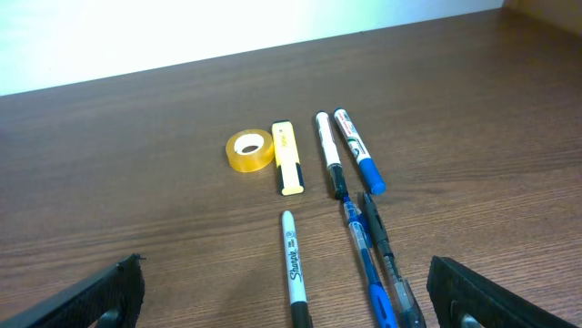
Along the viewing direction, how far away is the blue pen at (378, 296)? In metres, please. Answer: Approximately 0.212 m.
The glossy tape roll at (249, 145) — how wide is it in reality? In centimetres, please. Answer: Approximately 5.5 cm.
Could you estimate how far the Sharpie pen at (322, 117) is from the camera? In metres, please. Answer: Approximately 0.366 m.
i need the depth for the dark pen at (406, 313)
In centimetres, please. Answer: Approximately 20.4 cm.
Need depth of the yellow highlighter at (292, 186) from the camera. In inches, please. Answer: Approximately 11.5 in.
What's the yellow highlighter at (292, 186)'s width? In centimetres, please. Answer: Approximately 2.5 cm.
